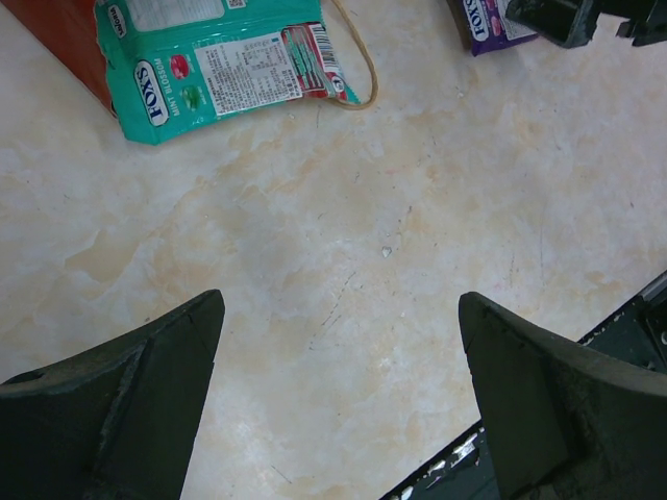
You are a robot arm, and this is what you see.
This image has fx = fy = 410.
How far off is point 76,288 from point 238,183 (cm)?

12

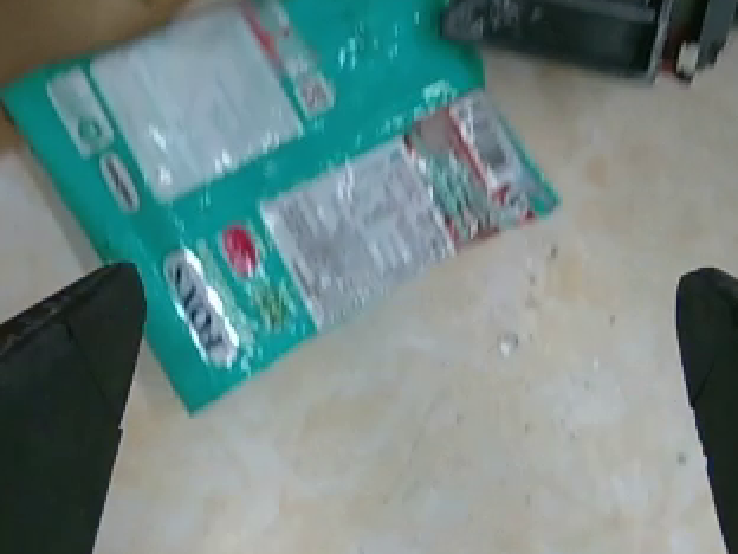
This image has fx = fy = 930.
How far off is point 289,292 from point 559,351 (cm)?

12

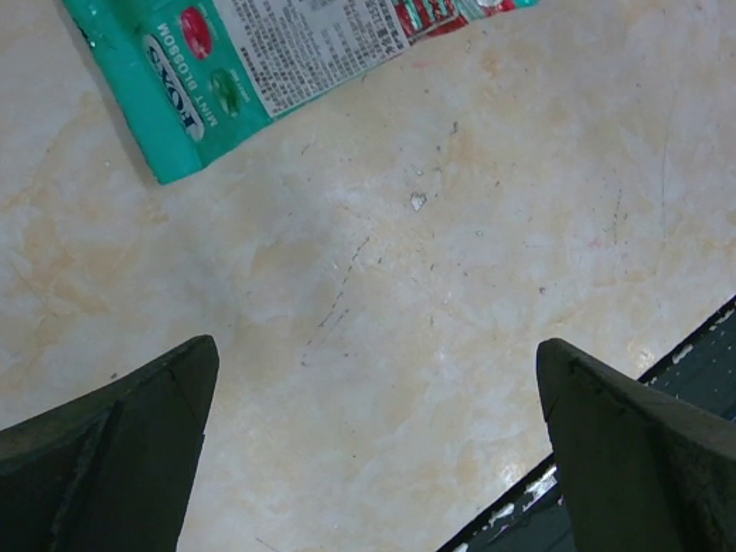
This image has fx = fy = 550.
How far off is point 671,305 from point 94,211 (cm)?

33

